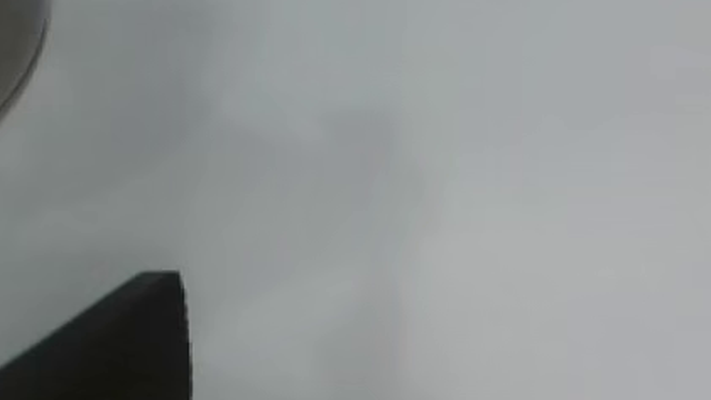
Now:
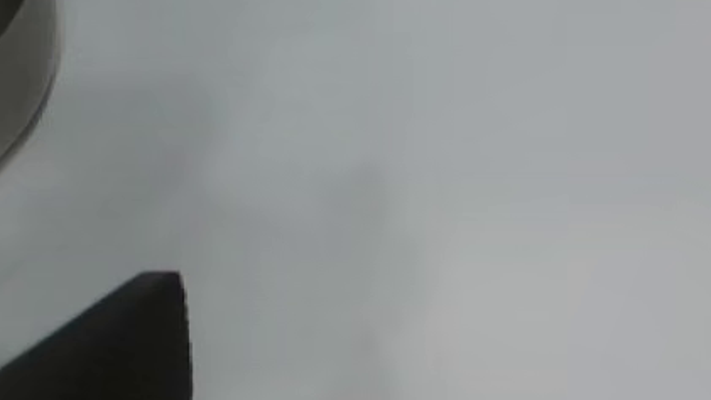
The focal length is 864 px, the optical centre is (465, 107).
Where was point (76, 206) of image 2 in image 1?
[79, 158]
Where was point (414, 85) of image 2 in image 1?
[421, 28]
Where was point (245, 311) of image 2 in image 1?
[254, 265]
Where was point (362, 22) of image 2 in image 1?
out of view
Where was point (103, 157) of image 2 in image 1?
[104, 107]
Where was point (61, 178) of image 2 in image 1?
[62, 129]
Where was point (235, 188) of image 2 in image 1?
[240, 138]
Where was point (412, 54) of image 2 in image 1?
out of view
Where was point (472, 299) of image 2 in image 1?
[482, 252]
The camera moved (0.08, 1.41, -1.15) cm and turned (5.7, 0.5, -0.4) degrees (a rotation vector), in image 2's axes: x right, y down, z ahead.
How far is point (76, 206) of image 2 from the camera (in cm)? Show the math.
Match in image 1: (79, 158)
Lens distortion: small
Corrected for the turn = (79, 158) rotated by (-5.7, -0.5, 0.4) degrees = (65, 243)
Shift in y = 243 − 206 = 37 px
Pixels from centre = 243 − 107 = 136 px
Depth = (focal length × move down − pixels from centre × move ahead) ÷ shift = (864 × 1.41 − 136 × (-1.15)) ÷ 37 = (1218.24 − (-156.4)) ÷ 37 = 1374.64 ÷ 37 = 37.2 cm
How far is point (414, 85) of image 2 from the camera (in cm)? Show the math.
Match in image 1: (421, 28)
Lens distortion: small
Corrected for the turn = (421, 28) rotated by (-5.7, -0.5, 0.4) degrees = (414, 114)
Shift in y = 114 − 85 = 29 px
Pixels from centre = 114 − 107 = 7 px
Depth = (focal length × move down − pixels from centre × move ahead) ÷ shift = (864 × 1.41 − 7 × (-1.15)) ÷ 29 = (1218.24 − (-8.05)) ÷ 29 = 1226.29 ÷ 29 = 42.3 cm
